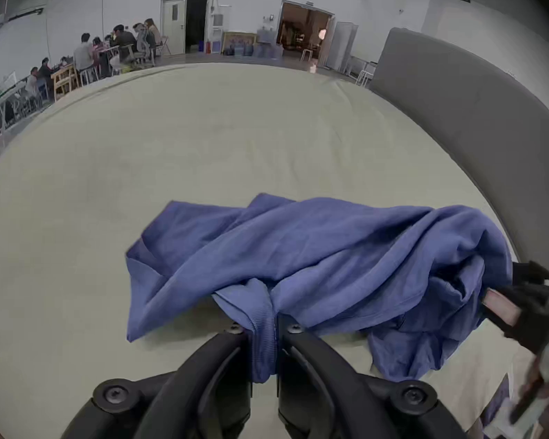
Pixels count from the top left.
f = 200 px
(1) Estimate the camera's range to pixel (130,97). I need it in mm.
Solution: 415 millimetres
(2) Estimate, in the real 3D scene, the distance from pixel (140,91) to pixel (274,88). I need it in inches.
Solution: 17.1 inches
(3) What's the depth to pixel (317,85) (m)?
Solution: 0.706 metres
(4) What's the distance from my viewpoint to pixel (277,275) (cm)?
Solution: 12.2 centimetres
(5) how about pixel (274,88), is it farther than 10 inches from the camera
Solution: yes
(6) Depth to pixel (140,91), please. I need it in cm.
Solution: 44.7 centimetres
